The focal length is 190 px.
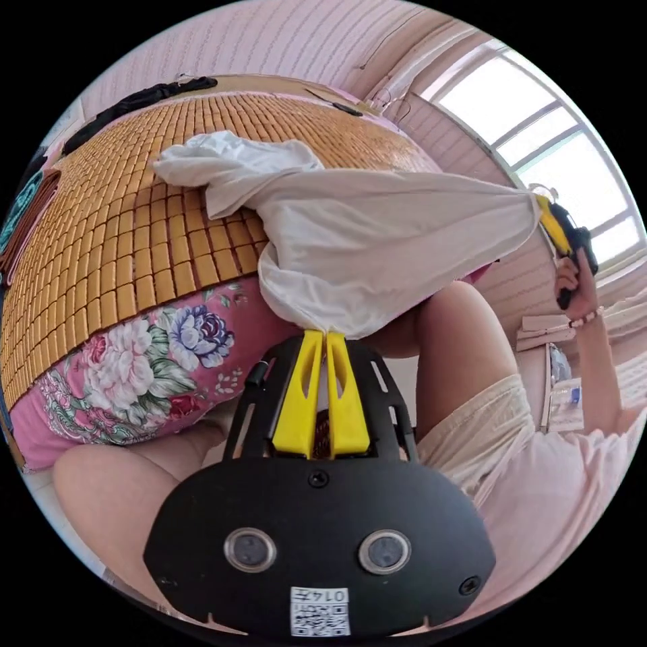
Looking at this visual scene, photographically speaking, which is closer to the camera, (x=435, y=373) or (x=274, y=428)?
(x=274, y=428)

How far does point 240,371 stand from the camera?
0.634ft

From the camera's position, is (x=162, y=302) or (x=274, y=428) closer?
(x=274, y=428)

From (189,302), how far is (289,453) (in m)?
0.185

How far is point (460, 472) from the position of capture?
178 millimetres

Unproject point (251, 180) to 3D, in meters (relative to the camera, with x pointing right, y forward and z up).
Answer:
(-0.088, 0.171, 0.175)

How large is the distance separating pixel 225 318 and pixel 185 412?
0.119 m

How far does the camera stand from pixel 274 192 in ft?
0.615

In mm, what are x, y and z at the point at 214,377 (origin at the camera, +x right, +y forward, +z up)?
(-118, 177, -51)

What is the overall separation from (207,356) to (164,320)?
0.061m

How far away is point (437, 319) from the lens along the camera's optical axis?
0.347 m

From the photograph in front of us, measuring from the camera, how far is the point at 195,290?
0.558ft

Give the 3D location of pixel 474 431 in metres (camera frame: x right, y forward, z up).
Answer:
(0.214, 0.199, -0.147)

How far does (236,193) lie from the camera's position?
0.586ft

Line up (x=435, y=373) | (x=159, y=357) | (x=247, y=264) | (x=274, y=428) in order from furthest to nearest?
(x=435, y=373) > (x=247, y=264) > (x=159, y=357) > (x=274, y=428)

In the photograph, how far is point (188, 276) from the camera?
0.556 ft

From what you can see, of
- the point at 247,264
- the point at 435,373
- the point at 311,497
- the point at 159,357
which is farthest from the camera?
the point at 435,373

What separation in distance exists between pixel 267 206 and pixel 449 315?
365 millimetres

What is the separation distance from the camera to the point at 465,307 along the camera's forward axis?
0.315 meters

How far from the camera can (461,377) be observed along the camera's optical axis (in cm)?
26.0

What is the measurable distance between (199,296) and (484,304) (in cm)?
48.0

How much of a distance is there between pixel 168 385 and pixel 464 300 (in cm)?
48.9

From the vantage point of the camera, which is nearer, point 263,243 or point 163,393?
point 163,393
